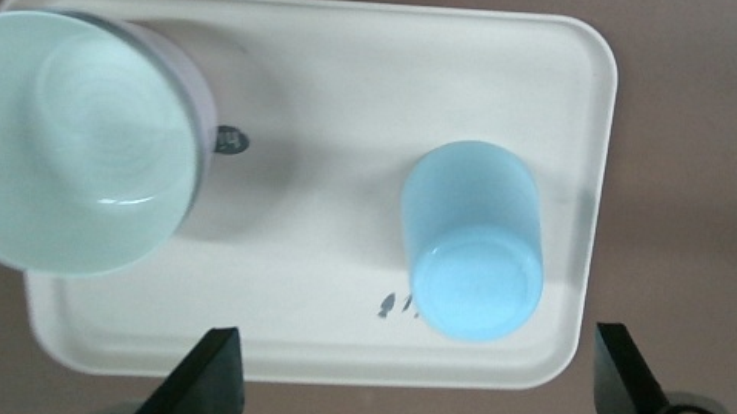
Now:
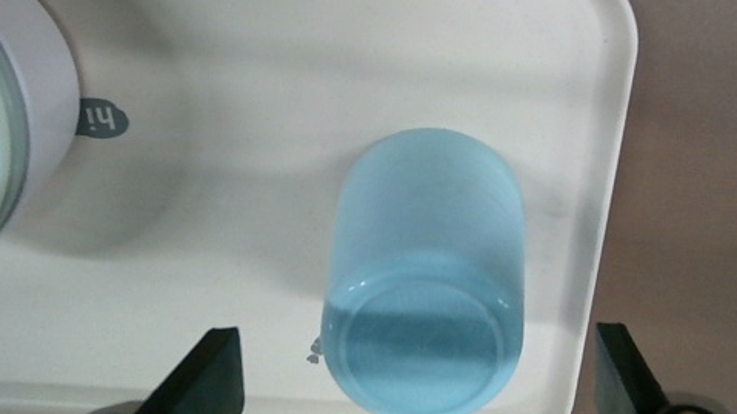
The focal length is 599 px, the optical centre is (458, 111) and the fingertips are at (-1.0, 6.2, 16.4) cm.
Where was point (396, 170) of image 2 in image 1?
[447, 171]
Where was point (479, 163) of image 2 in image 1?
[506, 165]
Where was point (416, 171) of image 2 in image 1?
[462, 172]
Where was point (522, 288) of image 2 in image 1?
[541, 253]
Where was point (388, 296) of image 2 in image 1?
[454, 257]
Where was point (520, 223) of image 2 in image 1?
[537, 208]
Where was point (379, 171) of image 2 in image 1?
[435, 173]
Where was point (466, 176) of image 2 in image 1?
[498, 174]
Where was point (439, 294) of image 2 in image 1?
[488, 254]
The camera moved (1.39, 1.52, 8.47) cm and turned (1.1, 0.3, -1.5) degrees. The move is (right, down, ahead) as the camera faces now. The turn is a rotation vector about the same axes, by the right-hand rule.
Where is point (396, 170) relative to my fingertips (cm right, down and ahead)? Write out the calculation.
In image 1: (447, 171)
Lens distortion: small
Corrected for the turn = (447, 171) rotated by (-1.1, -0.3, 1.5) degrees = (442, 182)
Shift in x = 442 - 396 = 46 px
Pixels from centre = 442 - 458 = -16 px
Depth = (focal length * move right - pixels from centre * move ahead) / shift = (599 * 1.39 - (-16) * 8.47) / 46 = (832.61 - (-135.52)) / 46 = 968.13 / 46 = 21.0 cm
Right of the camera = (x - centre x) * depth / focal length = (396 - 458) * 21.0 / 599 = -2.2 cm
Down from the camera = (y - centre y) * depth / focal length = (170 - 111) * 21.0 / 599 = 2.1 cm
Offset = (right, down, depth) - fingertips = (-2.2, 2.1, 21.0) - (-1.0, 6.2, 16.4) = (-1.2, -4.1, 4.6) cm
Between the fingers? no
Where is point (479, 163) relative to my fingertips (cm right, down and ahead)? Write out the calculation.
In image 1: (506, 165)
Lens distortion: small
Corrected for the turn = (506, 165) rotated by (-1.1, -0.3, 1.5) degrees = (501, 178)
Shift in x = 501 - 479 = 22 px
Pixels from centre = 501 - 458 = 43 px
Depth = (focal length * move right - pixels from centre * move ahead) / shift = (599 * 1.39 - 43 * 8.47) / 22 = (832.61 - 364.21) / 22 = 468.4 / 22 = 21.3 cm
Right of the camera = (x - centre x) * depth / focal length = (479 - 458) * 21.3 / 599 = 0.7 cm
Down from the camera = (y - centre y) * depth / focal length = (163 - 111) * 21.3 / 599 = 1.8 cm
Offset = (right, down, depth) - fingertips = (0.7, 1.8, 21.3) - (-1.0, 6.2, 16.4) = (1.7, -4.4, 4.9) cm
Between the fingers? no
